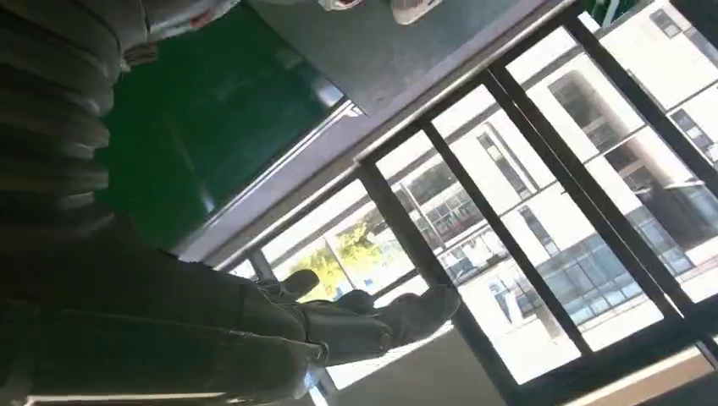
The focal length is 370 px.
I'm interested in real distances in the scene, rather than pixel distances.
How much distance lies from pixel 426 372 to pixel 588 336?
1006 mm

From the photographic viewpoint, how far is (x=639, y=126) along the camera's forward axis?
2.11 m

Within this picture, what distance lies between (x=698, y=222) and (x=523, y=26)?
1.50 meters

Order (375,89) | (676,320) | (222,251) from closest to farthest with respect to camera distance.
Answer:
(375,89)
(676,320)
(222,251)

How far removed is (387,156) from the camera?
2654 mm

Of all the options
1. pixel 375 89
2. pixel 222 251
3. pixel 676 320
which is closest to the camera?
pixel 375 89

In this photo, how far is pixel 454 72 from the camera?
92.61 inches

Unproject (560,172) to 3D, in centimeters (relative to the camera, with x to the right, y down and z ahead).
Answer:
(122.9, -20.5, 222.5)

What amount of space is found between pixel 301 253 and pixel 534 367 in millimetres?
1782

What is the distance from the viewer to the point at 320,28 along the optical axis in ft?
1.30

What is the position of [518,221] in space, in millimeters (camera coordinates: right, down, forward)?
(1007, 99, 2315)

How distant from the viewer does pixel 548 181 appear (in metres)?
2.28

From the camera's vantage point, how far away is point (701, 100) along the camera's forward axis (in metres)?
2.00

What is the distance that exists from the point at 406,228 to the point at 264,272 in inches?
48.32

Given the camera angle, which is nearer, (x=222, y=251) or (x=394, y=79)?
(x=394, y=79)

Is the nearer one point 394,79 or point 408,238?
point 394,79

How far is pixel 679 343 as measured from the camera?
1.94 meters

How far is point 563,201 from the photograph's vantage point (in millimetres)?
2236

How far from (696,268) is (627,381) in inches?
28.57

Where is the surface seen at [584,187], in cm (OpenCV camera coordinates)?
(134.3, -10.9, 217.2)

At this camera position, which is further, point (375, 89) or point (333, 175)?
point (333, 175)

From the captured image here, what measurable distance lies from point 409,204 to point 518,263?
2.634ft

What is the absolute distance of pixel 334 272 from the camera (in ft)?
9.13
